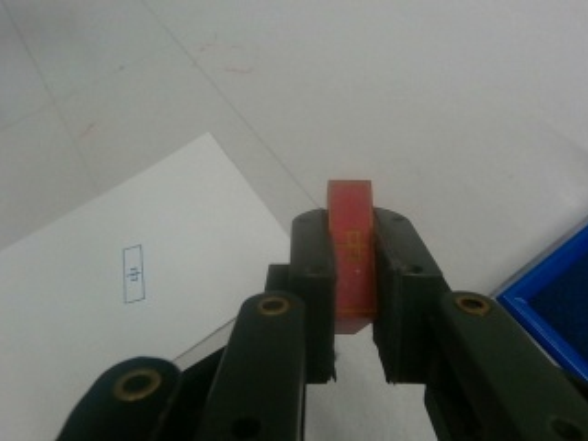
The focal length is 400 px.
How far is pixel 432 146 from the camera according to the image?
21.2 centimetres

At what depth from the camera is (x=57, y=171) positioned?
0.786 ft

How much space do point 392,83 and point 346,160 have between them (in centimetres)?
6.4

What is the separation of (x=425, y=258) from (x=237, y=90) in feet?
0.670

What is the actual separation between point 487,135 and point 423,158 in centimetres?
3.9

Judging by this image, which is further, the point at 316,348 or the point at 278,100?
the point at 278,100

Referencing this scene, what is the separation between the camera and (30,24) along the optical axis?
12.54 inches

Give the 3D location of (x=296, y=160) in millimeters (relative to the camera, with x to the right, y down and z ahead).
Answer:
(2, -33, 220)

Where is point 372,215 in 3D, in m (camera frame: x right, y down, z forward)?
(0.020, -0.001, 0.099)

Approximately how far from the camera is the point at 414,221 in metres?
0.191

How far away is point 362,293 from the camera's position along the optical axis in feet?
0.292

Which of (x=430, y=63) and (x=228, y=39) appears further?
(x=228, y=39)

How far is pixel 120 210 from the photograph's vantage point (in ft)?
0.719

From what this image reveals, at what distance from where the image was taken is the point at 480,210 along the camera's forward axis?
0.621 ft

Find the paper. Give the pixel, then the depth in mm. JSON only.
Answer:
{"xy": [135, 274], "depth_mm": 199}

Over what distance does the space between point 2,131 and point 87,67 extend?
0.227ft

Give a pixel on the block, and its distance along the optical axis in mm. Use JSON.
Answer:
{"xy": [351, 248], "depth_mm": 94}

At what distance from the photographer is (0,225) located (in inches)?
8.90

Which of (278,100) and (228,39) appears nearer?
(278,100)
